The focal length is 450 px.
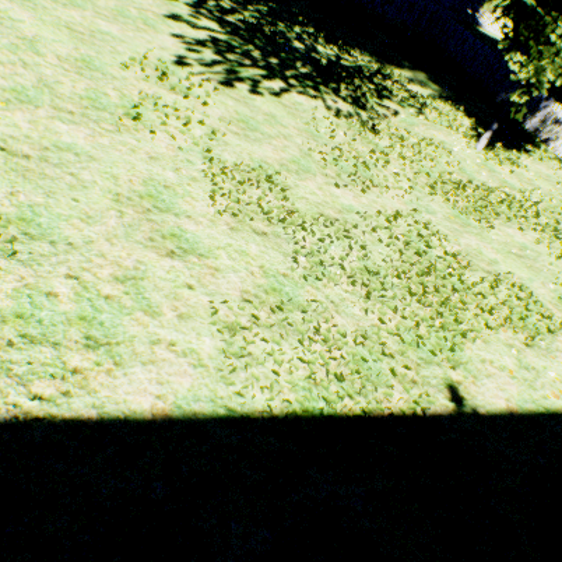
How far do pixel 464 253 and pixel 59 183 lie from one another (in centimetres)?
606

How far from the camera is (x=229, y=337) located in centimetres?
457

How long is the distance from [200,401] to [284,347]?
1069 millimetres

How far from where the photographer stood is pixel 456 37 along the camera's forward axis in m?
19.8

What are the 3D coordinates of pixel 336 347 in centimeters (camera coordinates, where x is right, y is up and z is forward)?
(62, -71, 487)

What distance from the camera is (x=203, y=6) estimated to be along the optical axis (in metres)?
11.7

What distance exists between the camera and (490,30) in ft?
120

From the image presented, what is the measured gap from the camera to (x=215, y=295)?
489 centimetres

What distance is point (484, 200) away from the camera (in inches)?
365

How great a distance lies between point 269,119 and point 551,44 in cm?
713

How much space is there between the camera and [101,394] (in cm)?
377

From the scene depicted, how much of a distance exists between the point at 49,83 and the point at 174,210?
2.95m

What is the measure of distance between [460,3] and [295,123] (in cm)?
3590

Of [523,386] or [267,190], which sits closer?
[523,386]

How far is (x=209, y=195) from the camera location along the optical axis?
6.07m

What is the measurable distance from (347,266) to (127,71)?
5.09m

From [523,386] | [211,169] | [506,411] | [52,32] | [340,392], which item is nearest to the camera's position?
[340,392]

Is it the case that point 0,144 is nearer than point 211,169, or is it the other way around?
point 0,144

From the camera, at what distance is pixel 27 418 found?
3.49 meters

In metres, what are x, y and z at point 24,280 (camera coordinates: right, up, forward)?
(-2.26, 0.02, 4.26)

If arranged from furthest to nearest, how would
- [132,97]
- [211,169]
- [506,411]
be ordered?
1. [132,97]
2. [211,169]
3. [506,411]

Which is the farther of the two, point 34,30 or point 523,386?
point 34,30

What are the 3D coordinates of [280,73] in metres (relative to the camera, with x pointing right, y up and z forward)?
(0.01, 5.06, 10.63)
